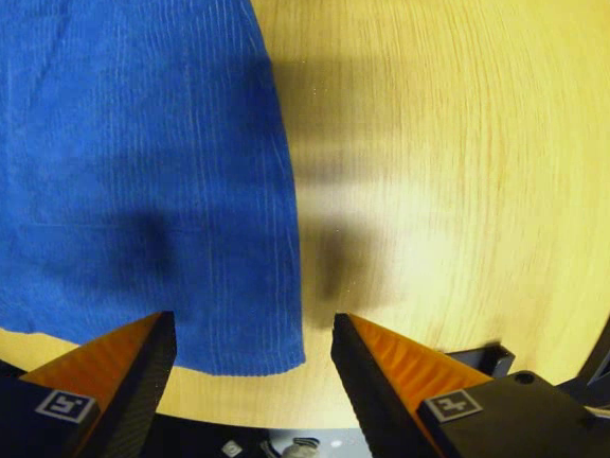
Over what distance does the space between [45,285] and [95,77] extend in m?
0.14

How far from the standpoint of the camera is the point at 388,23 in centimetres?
13.8

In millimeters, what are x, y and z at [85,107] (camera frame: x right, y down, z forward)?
(-107, -67, 131)

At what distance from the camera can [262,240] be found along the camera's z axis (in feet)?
0.48

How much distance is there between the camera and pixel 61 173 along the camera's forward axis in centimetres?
13.7

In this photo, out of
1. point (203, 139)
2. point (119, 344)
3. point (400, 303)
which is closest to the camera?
point (119, 344)

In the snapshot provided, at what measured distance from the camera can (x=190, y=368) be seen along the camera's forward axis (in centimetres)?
15.9

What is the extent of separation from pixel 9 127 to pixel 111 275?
11.8 centimetres

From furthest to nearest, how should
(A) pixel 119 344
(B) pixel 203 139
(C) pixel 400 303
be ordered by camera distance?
(C) pixel 400 303 → (B) pixel 203 139 → (A) pixel 119 344

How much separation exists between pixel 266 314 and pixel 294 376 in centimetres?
5.3

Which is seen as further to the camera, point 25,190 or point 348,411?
point 348,411

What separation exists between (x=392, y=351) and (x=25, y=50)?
0.26 metres

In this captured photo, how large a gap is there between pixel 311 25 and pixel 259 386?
0.712ft

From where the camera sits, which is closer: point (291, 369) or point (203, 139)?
point (203, 139)

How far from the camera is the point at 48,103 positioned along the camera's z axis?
129mm

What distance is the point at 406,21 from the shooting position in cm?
13.8

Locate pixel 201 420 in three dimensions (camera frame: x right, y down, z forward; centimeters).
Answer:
(-5.7, 14.3, 18.0)

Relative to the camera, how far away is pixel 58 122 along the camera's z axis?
5.18 inches

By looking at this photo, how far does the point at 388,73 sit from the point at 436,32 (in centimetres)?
4.4

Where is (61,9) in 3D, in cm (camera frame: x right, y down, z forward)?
(-13.5, -14.5, 11.8)

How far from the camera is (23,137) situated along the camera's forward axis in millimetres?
132

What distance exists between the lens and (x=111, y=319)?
0.495 ft
